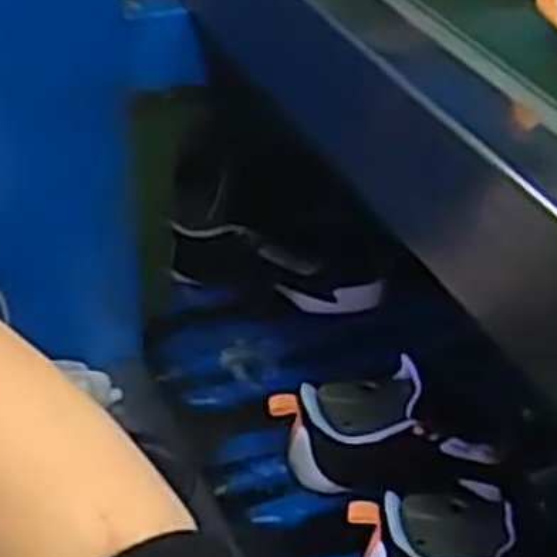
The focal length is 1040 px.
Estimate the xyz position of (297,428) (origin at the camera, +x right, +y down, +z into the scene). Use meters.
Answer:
(0.015, 0.114, 0.786)

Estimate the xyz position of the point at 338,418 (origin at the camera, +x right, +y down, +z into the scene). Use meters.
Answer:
(0.045, 0.104, 0.769)

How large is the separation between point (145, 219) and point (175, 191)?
1.64 inches

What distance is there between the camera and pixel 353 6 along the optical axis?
568mm

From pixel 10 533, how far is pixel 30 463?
0.019 meters

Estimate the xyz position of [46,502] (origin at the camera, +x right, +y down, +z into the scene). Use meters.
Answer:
(-0.063, 0.061, 0.283)

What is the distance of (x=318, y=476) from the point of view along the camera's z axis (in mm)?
797

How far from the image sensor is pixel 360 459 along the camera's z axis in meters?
0.783

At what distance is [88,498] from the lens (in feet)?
0.948

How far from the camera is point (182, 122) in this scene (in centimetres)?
92.6

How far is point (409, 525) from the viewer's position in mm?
682

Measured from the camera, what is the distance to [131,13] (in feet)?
2.383

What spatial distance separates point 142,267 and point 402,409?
0.340 m

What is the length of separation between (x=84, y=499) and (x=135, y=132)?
0.678 meters

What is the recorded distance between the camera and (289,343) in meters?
0.956

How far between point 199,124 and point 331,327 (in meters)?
0.220

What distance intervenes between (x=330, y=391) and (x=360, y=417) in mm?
29

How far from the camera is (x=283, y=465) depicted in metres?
0.814
